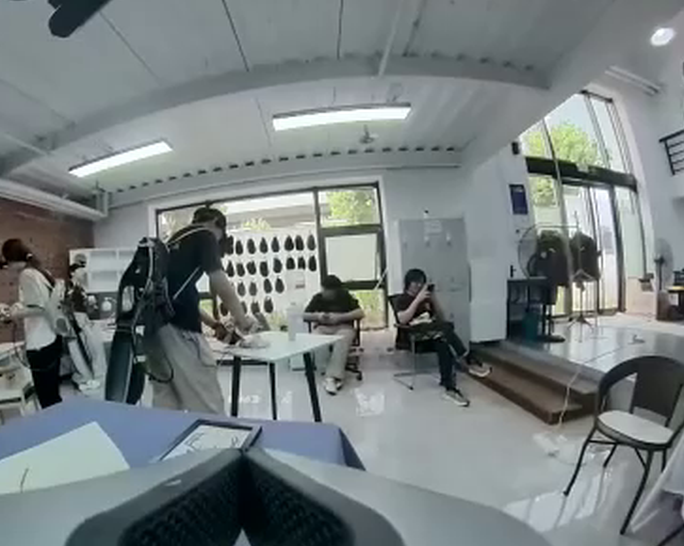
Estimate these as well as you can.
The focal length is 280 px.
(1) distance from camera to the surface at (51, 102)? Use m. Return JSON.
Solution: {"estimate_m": 1.4}
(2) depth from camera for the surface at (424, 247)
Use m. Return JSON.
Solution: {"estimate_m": 3.6}
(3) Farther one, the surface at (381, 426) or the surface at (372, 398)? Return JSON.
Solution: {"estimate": "surface at (372, 398)"}
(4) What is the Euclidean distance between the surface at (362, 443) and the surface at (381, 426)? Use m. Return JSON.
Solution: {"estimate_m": 0.3}
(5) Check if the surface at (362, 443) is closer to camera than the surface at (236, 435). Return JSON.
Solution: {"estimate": false}
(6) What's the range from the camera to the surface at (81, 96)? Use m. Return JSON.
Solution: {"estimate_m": 1.6}
